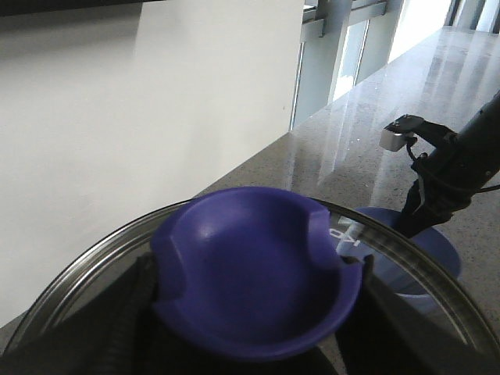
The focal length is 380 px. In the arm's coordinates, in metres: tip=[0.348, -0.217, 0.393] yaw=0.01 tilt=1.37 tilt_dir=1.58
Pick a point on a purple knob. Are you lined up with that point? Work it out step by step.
Purple knob: at (255, 269)
Spot straight below the gripper: (249, 281)
Gap right in the picture ≈ 0.001 m
Gap up in the picture ≈ -0.008 m (measured parallel to the ground, though from here the point appears above the landing spot)
Picture right, in the arm's axes = (cos(yaw), sin(yaw)) = (cos(0.01), sin(0.01)) = (1.000, 0.010)
Picture up, in the arm's axes = (-sin(yaw), cos(yaw)) = (-0.010, 1.000)
Move = gap right * picture right + gap up * picture up = 0.001 * (1.000, 0.010) + (-0.008) * (-0.010, 1.000) = (0.001, -0.008) m
New position = tip + move = (0.348, -0.217) + (0.001, -0.008) = (0.349, -0.225) m
Length of the move = sqrt(0.001^2 + (-0.008)^2) = 0.008 m
Lined up (within 0.02 m)? 0.008 < 0.02, so yes
